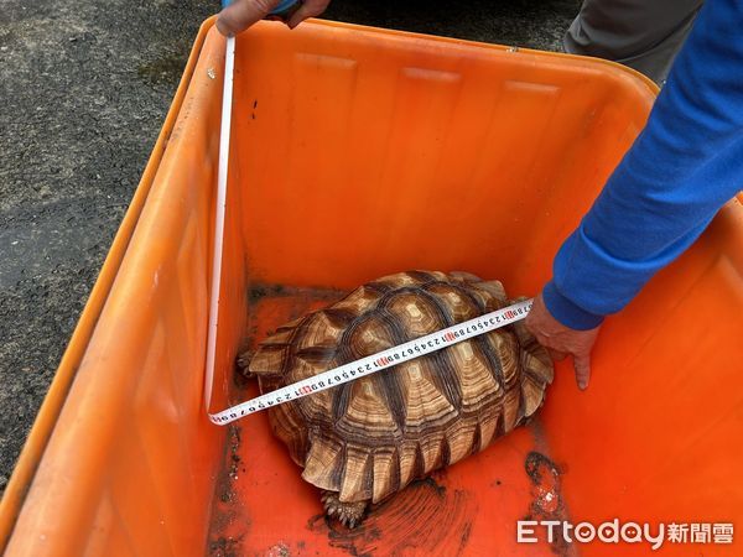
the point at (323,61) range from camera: 115.2 cm
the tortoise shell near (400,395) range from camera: 114.1 cm
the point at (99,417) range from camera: 77.3 cm
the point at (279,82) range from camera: 116.4 cm
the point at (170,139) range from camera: 97.0 cm
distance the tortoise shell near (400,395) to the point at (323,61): 46.0 cm
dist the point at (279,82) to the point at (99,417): 56.7 cm
